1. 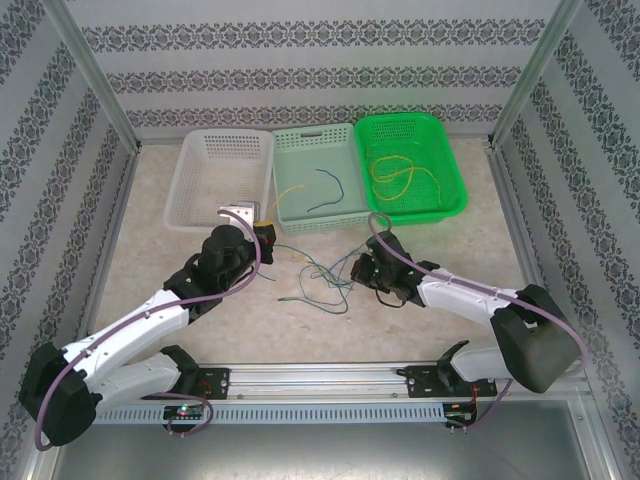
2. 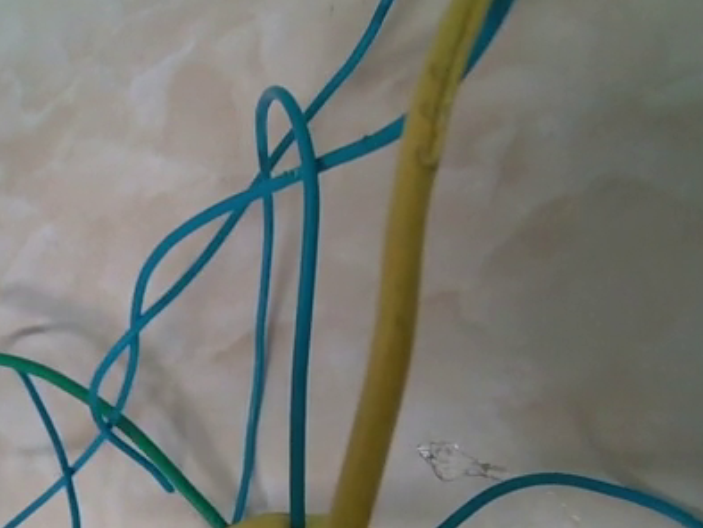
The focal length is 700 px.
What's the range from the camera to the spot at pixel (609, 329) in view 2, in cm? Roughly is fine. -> 11 centimeters.
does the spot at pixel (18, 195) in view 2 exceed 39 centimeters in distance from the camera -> No.
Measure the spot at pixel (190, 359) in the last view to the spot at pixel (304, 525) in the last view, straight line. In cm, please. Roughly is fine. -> 8 centimeters.
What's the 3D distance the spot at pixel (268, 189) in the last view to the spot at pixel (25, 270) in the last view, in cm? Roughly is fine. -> 8 centimeters.
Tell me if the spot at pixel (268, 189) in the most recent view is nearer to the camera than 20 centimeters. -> Yes.
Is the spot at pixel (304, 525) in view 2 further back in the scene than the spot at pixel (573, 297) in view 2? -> No.
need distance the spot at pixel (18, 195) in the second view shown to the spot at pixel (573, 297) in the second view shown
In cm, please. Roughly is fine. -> 14 centimeters.
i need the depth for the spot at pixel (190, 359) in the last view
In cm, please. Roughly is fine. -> 16 centimeters.
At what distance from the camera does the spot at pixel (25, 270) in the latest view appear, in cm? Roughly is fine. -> 18 centimeters.
